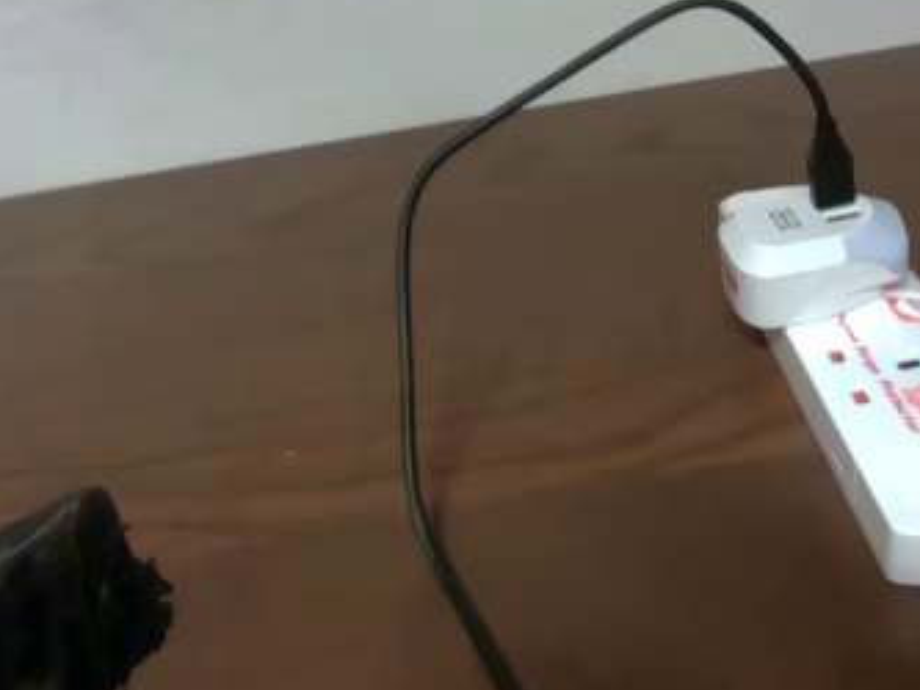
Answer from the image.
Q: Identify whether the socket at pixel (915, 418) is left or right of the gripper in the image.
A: right
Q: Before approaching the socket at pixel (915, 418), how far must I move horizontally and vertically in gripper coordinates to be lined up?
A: right 11.5 centimeters, then down 10.4 centimeters
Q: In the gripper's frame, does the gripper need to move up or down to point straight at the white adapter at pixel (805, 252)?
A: down
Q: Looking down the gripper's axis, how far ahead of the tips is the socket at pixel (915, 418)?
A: 16.7 centimeters
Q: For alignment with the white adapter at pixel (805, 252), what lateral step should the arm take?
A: right 9.0 centimeters
